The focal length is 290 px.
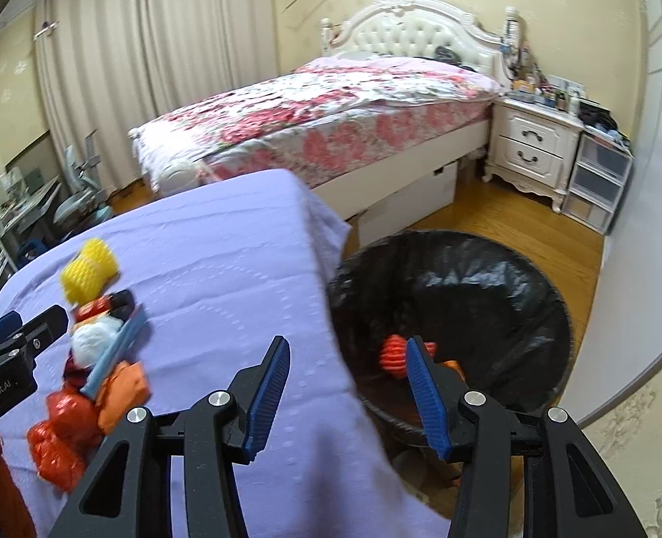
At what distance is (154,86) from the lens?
74.70 inches

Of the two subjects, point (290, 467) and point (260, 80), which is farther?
point (260, 80)

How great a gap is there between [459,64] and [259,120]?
1.631 meters

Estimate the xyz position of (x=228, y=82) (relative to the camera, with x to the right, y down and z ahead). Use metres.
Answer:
(-1.077, -1.897, 2.381)

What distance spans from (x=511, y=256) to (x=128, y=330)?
41.0 cm

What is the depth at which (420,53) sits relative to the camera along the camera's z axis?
164.7 cm

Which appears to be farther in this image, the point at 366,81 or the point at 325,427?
the point at 366,81

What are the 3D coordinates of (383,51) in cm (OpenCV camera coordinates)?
(40.1, -178.3, 185.7)

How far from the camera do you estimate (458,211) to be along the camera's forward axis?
4.464ft

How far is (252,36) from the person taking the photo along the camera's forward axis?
87.51 inches

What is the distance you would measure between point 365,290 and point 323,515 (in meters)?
0.275

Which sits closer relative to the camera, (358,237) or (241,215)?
(241,215)

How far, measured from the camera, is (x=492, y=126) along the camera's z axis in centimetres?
132.2

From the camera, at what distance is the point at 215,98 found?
1570mm

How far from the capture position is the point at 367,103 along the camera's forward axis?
31.73 inches

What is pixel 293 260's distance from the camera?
23.5cm

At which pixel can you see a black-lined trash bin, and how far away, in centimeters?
(488, 288), 32.2 centimeters

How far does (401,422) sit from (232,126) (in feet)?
2.375
